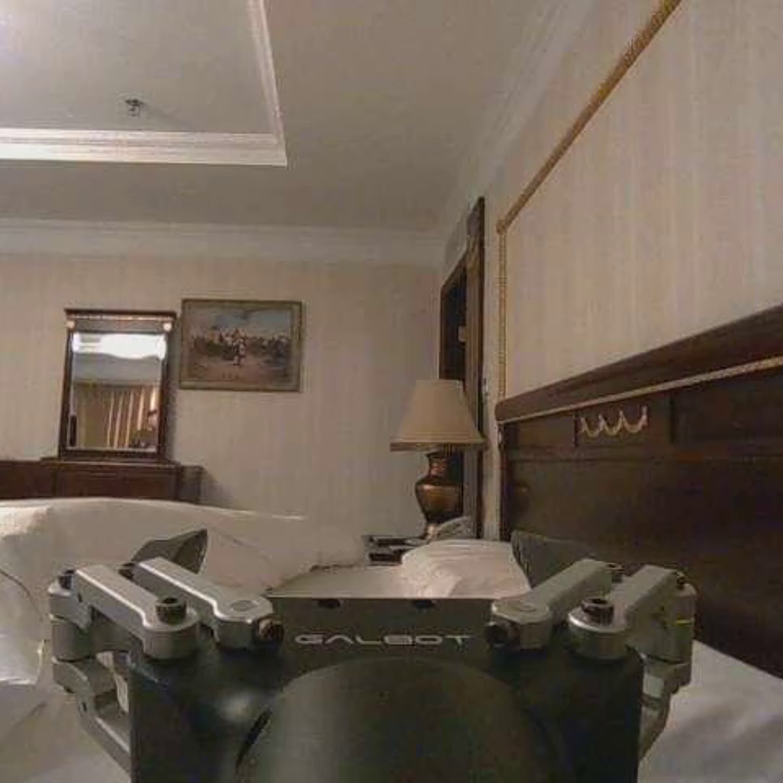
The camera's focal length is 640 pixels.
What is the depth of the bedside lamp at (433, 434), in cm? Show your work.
Physical size ≈ 55.2 cm
Opposite edges: (415, 385), (459, 503)
Size in pixels = sqrt((459 - 415)^2 + (503 - 385)^2) = 126 px
Depth = focal length * physical size / size in pixels = 640 * 55.2 / 126 = 280.4 cm
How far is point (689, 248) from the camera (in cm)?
123.2
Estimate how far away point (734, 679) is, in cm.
82.7
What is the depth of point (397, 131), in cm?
295.9
